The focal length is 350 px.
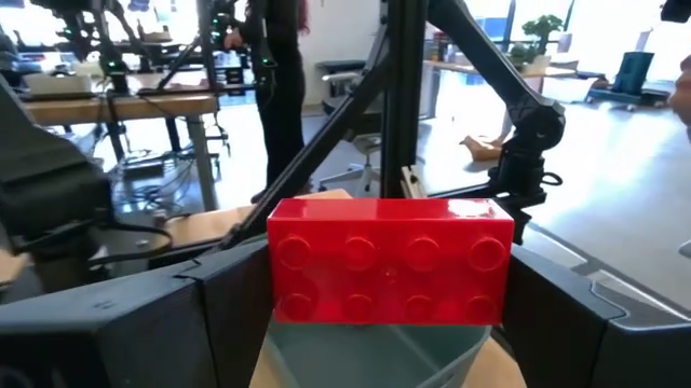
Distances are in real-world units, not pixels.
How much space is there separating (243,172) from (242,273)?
260.2 cm

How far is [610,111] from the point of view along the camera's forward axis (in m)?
4.437

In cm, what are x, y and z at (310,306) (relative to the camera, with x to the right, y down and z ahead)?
(-1.1, 3.1, 9.7)

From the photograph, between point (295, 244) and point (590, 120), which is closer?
point (295, 244)

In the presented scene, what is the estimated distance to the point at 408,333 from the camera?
1.030 feet

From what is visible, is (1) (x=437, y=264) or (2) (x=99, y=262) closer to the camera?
(1) (x=437, y=264)

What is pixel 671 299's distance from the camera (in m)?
1.505

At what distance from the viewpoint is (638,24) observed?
3899mm

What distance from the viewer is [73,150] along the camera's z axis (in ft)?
1.049

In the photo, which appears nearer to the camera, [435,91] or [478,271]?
[478,271]

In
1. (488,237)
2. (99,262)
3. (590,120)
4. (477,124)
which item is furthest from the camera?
(590,120)

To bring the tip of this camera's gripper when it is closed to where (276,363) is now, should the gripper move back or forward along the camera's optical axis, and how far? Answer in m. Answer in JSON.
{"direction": "forward", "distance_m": 0.101}

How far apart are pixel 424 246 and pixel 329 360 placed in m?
0.244

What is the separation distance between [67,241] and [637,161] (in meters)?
3.840

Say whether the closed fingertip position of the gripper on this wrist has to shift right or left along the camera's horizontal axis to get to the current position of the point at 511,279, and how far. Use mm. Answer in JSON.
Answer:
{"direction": "right", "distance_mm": 31}

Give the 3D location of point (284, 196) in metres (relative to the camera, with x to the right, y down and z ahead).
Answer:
(-0.069, 0.000, 0.373)

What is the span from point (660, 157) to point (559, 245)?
2.064 m

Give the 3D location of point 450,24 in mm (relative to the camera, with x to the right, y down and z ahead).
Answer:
(138, -235, 471)

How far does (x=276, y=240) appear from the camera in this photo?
9.5 centimetres

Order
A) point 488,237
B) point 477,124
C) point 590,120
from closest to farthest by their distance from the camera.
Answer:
point 488,237 < point 477,124 < point 590,120

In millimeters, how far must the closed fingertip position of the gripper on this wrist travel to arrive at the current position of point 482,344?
149

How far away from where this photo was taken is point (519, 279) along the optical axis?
3.35 inches

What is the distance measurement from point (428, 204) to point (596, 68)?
17.764 feet

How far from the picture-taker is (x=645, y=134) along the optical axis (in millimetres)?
3624

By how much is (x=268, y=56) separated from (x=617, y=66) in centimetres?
455.2

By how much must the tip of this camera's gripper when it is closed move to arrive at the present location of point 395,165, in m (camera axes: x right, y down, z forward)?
(0.045, -0.057, 0.306)

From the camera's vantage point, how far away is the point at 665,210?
2.216 metres
